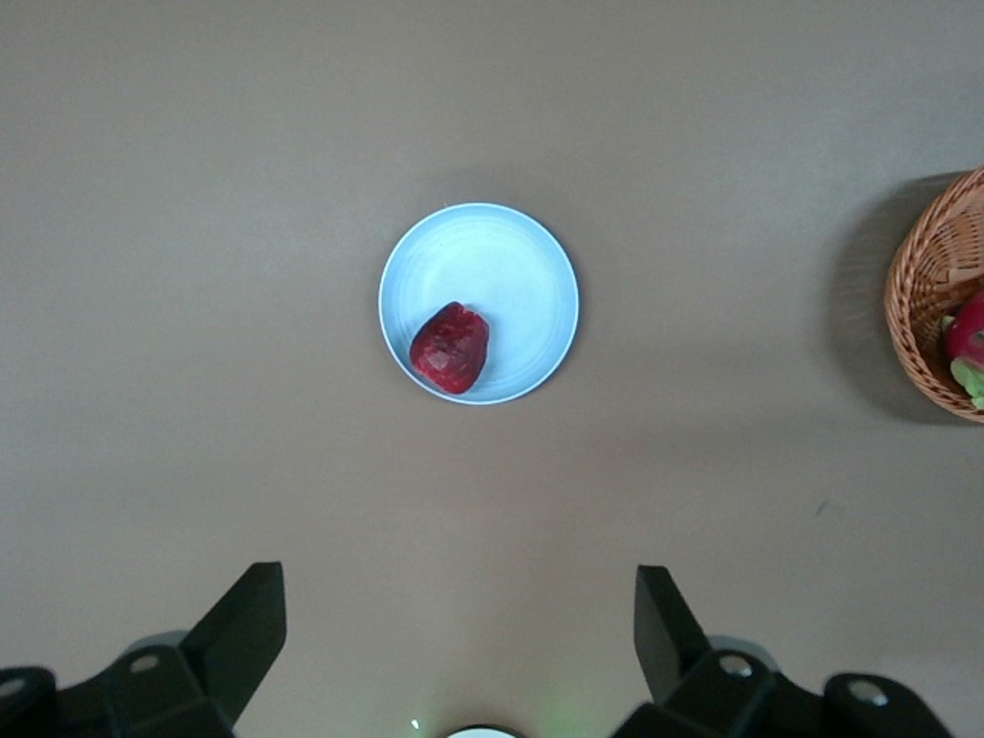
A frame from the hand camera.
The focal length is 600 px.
With the camera at the origin and axes x right, y down, z forward, what are the coordinates of the apple in meters?
(-0.041, -0.025, 0.554)

